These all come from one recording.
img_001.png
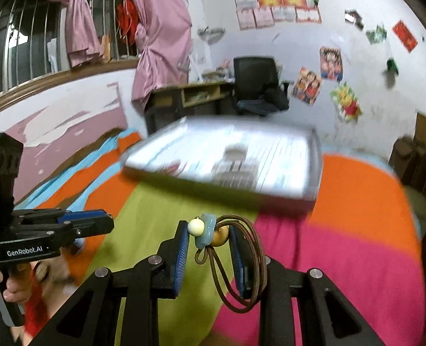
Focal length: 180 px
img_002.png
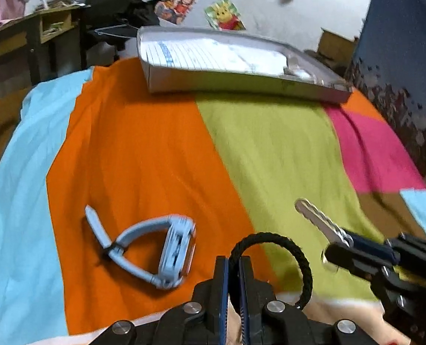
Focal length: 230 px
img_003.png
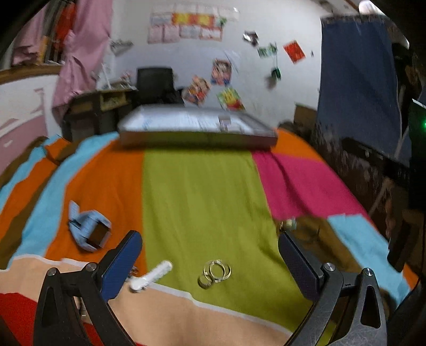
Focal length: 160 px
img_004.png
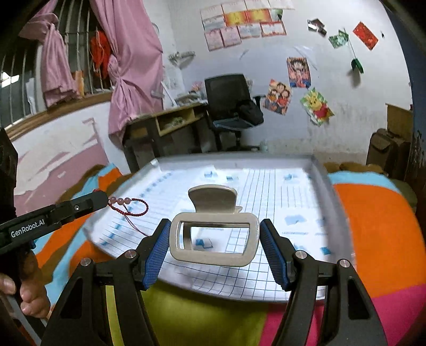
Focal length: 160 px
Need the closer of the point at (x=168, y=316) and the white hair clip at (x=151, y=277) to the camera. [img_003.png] point at (x=168, y=316)
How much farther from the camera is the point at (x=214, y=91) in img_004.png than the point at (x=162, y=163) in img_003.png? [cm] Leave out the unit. 127.1
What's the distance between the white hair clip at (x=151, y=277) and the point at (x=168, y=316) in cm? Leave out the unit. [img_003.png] 5.1
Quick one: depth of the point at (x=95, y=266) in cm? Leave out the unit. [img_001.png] 20.0
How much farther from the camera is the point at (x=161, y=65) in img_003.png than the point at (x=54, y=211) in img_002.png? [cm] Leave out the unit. 138.8
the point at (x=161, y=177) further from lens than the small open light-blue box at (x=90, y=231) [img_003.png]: Yes.
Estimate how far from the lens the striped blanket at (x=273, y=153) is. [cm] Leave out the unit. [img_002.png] 26.3
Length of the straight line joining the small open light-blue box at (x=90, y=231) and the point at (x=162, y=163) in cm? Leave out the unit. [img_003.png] 16.9
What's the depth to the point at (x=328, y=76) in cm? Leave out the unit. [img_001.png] 137.1
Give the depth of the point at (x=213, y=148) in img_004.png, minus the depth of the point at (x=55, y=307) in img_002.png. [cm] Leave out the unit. 201.4
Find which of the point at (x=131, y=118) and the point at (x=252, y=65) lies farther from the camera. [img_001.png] point at (x=252, y=65)
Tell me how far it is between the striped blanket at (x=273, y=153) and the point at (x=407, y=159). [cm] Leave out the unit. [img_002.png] 42.5
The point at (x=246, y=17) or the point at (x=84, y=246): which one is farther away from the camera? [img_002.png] point at (x=246, y=17)
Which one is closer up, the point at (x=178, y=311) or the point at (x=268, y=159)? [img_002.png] point at (x=178, y=311)
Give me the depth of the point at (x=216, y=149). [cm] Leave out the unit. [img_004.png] 215.0
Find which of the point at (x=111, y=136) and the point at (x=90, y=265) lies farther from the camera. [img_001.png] point at (x=111, y=136)
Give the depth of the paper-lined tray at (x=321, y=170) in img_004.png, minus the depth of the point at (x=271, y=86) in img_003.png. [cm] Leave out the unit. -170.3
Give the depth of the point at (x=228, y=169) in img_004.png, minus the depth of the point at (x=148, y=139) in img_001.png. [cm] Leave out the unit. -7.4
